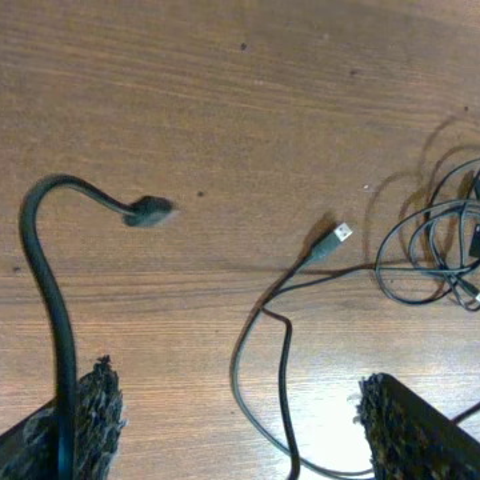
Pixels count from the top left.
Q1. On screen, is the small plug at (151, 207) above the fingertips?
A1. Yes.

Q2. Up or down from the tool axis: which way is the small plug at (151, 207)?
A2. The gripper should go down.

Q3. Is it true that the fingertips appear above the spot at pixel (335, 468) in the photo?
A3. Yes.

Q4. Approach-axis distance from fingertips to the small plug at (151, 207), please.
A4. Approximately 0.244 metres.

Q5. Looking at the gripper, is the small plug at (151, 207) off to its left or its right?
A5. Pretty sure it's left.

